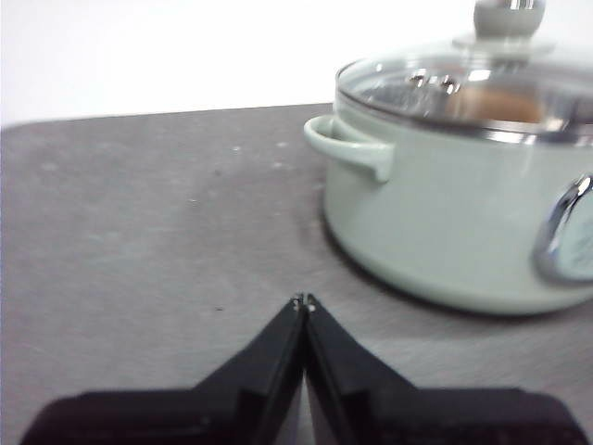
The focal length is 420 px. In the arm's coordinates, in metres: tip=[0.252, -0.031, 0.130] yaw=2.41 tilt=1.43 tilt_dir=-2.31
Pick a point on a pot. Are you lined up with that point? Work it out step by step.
Pot: at (458, 146)
Going straight down, the gripper lands: below the image
Error right in the image ~ 0.084 m
Error up in the image ~ 0.121 m
Image right, in the arm's axes = (cos(yaw), sin(yaw)) = (cos(2.41), sin(2.41)) = (-0.744, 0.668)
Image up, in the arm's axes = (-sin(yaw), cos(yaw)) = (-0.668, -0.744)
Move = error right * image right + error up * image up = 0.084 * (-0.744, 0.668) + 0.121 * (-0.668, -0.744) = (-0.143, -0.034) m
Goal = tip + move = (0.252, -0.031) + (-0.143, -0.034) = (0.109, -0.065) m
Length of the move = sqrt((-0.143)**2 + (-0.034)**2) = 0.147 m
Lined up (within 0.02 m)? 0.147 >= 0.02, so no
